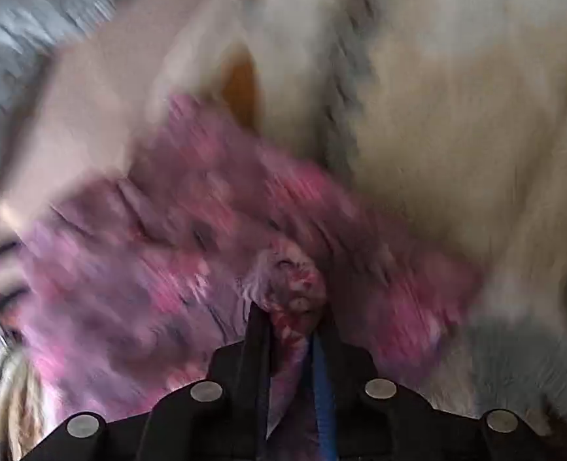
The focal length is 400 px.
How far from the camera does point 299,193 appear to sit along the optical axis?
0.15 m

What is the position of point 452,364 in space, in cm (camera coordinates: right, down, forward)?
(4.6, 3.7, 10.0)

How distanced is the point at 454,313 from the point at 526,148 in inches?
1.95

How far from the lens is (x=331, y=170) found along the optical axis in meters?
0.16

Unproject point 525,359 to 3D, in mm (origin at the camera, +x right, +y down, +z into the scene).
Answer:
(59, 33, 83)

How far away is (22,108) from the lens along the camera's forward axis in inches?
15.02

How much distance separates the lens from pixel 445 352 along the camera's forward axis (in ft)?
0.34

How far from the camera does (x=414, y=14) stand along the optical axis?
5.72 inches

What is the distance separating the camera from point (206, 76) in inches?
11.61

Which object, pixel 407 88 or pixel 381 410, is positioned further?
pixel 407 88

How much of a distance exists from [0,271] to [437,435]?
0.59 metres

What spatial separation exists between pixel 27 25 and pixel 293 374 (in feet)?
1.40

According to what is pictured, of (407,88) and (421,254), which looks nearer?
(421,254)

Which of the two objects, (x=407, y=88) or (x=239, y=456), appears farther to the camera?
(x=407, y=88)

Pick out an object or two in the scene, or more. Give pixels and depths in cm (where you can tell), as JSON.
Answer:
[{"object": "floral garment", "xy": [208, 231]}, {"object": "blanket", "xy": [503, 87], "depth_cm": 10.4}]

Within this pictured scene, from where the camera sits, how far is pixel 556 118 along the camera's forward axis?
0.293 feet

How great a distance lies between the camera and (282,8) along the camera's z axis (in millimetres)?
235
